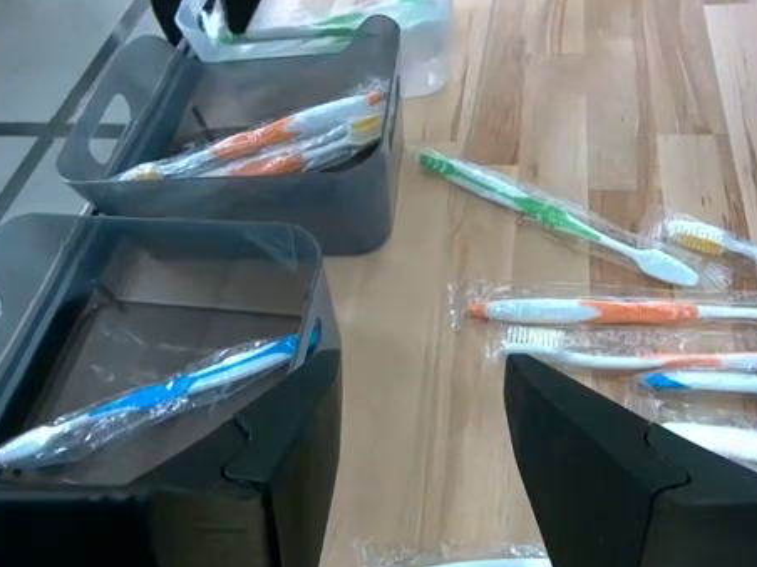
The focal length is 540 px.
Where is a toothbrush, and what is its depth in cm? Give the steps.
Pixel: (464, 174)
Opposite edges: (421, 154), (695, 282)
Size in the image = sqrt((695 - 421)^2 + (282 - 154)^2) = 302 px
Actual size ≈ 19.4 cm
Distance = focal length * actual size / size in the image = 540 * 19.4 / 302 = 34.7 cm
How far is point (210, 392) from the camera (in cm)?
30.6
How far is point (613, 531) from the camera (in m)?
0.07
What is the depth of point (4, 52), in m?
2.48
